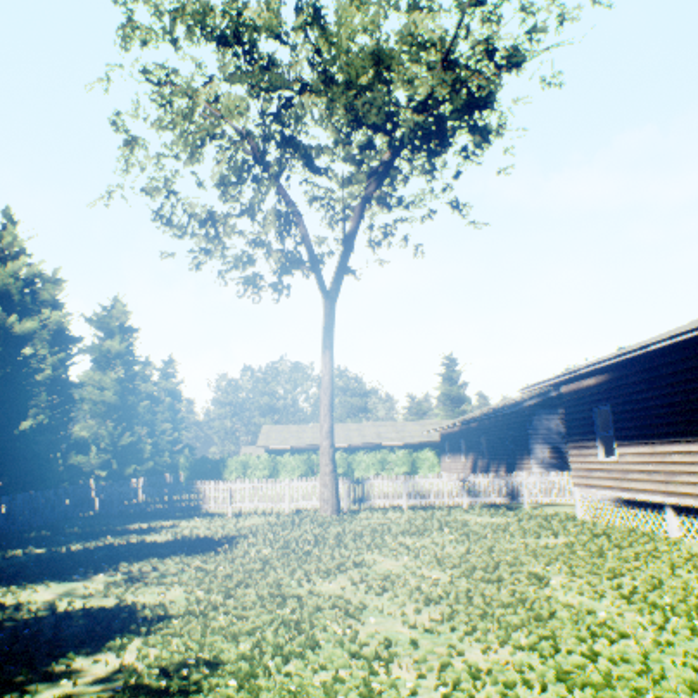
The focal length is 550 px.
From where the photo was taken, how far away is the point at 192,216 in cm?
2258

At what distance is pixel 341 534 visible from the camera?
50.6 feet

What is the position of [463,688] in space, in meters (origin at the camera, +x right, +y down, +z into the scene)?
(1.02, 3.11, 5.13)

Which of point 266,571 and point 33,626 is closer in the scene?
point 33,626

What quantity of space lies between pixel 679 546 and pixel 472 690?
32.7 feet

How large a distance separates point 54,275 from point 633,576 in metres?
28.3

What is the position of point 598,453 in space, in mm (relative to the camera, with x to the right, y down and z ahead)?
(7427, 3213, 17669)

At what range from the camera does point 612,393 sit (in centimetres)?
1683

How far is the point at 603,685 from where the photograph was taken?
525 centimetres

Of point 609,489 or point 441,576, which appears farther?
point 609,489

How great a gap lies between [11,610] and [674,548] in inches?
499

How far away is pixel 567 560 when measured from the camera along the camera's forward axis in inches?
446

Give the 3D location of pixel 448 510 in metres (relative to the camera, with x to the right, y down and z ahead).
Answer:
(3.87, 6.56, 22.74)

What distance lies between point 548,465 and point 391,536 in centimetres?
1541

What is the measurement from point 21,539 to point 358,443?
37.4m

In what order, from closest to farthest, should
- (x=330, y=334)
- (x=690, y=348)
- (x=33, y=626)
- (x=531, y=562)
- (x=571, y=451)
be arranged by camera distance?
(x=33, y=626)
(x=531, y=562)
(x=690, y=348)
(x=571, y=451)
(x=330, y=334)

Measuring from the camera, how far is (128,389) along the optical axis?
117ft

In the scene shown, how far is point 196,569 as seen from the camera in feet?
35.8

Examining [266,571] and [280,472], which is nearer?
[266,571]

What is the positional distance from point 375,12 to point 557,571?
15.9 m

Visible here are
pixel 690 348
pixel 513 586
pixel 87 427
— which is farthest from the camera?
pixel 87 427

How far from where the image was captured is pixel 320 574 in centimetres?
1033

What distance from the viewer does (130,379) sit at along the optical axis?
36770 millimetres
